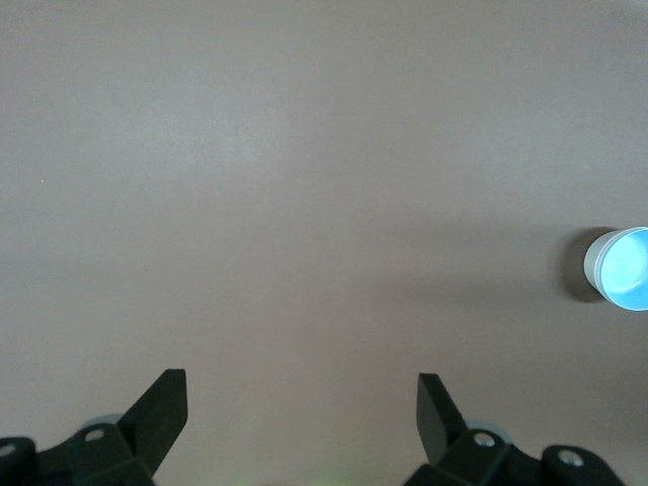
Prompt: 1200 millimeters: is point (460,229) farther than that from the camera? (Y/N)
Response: N

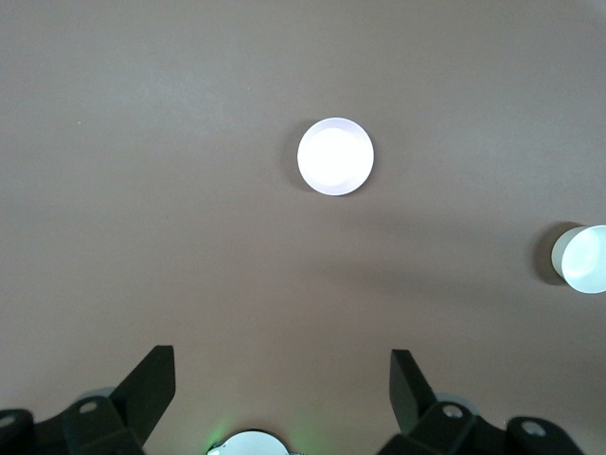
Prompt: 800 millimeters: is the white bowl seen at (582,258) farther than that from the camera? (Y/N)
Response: N

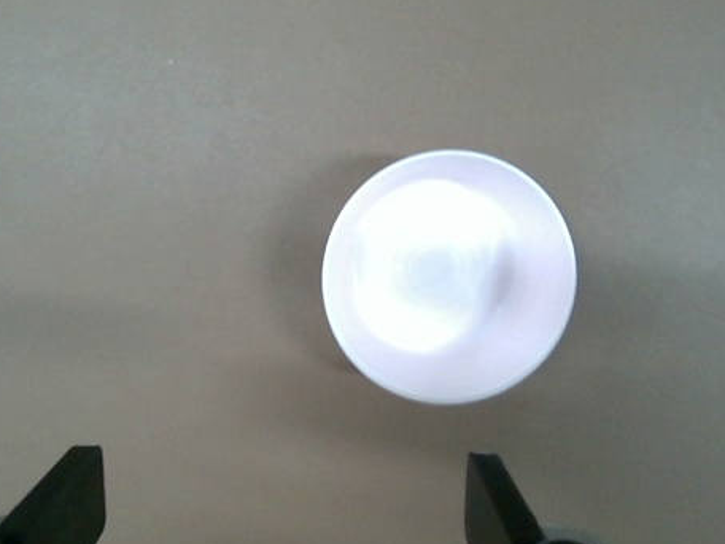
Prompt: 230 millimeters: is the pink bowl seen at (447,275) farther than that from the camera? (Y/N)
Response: Y

